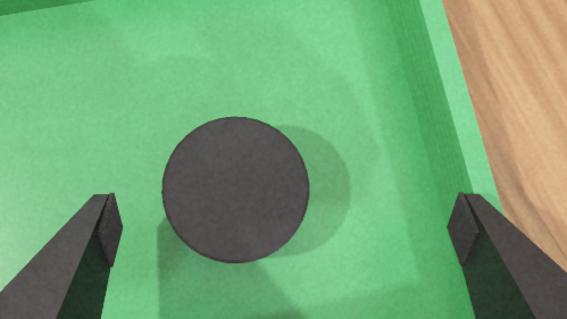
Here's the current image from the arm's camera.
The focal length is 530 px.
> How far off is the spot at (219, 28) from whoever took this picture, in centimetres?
I'd estimate 18.2 centimetres.
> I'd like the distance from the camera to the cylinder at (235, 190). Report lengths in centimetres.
Looks like 15.1 centimetres.
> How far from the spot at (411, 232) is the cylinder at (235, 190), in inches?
Around 2.5 inches, point to point.
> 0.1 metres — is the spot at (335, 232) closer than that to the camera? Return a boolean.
False
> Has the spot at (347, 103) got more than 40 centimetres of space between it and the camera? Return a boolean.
False
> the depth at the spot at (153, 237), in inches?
I'd say 6.6 inches.
